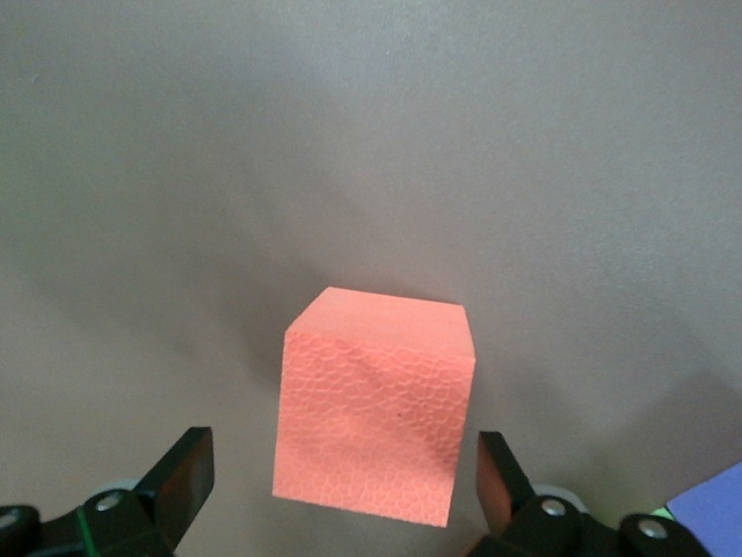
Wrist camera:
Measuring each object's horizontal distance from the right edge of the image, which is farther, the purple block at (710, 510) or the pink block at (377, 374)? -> the pink block
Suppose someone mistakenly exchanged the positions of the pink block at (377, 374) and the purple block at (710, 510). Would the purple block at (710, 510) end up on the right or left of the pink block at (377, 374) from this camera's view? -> left
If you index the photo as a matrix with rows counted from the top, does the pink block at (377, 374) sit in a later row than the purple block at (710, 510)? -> no
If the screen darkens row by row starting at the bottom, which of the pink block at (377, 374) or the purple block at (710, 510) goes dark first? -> the purple block
